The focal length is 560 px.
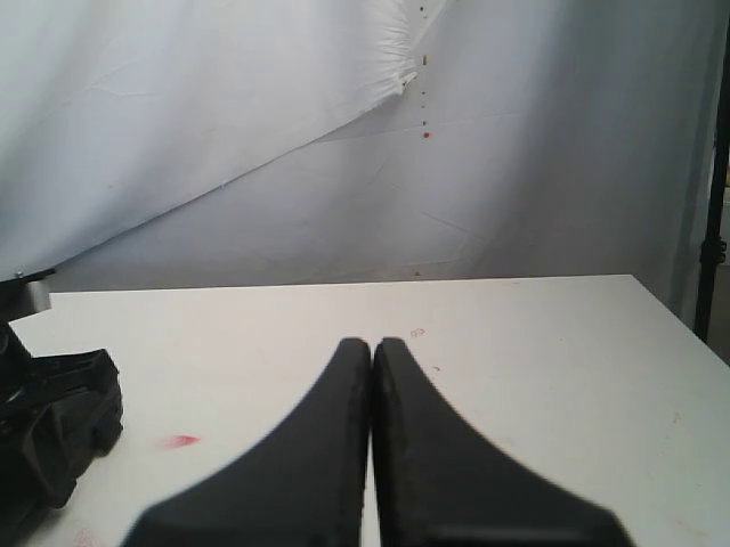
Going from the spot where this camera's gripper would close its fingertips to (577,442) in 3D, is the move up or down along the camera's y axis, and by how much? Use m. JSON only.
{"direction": "down", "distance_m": 0.112}

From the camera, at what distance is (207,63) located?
0.84 metres

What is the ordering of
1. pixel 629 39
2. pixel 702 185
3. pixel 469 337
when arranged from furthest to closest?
pixel 702 185 > pixel 629 39 > pixel 469 337

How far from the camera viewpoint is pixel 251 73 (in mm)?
842

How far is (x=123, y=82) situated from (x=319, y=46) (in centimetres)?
29.9

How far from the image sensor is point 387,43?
818mm

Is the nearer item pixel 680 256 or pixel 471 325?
pixel 471 325

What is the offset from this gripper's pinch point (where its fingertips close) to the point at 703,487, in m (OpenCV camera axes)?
(0.228, 0.127, 0.263)

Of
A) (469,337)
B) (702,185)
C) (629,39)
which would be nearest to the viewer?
(469,337)

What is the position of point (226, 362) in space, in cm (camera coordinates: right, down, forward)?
(-13.5, 11.0, 55.2)

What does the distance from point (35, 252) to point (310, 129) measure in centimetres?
51.8

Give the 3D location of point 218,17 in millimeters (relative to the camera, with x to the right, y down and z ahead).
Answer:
(-209, -335, 815)

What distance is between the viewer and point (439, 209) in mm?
925

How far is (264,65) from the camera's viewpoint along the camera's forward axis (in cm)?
83.8

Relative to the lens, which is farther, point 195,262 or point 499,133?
point 195,262

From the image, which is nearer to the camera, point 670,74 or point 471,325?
point 471,325

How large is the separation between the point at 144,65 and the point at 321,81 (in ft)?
0.86

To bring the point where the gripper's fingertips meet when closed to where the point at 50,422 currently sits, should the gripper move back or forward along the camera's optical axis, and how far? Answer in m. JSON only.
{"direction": "forward", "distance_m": 0.247}

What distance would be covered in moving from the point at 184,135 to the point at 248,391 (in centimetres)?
51.0

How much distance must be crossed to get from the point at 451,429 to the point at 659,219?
0.98 meters

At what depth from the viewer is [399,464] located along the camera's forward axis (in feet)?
0.23

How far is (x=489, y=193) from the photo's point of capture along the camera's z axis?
3.005 feet

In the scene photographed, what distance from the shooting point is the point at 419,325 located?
0.60 m

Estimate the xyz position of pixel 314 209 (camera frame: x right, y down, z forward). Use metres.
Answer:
(-0.082, -0.069, 0.926)

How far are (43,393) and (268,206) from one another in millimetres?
580

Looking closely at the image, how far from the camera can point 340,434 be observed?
77 millimetres

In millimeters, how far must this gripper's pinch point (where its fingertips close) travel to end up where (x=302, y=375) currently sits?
419
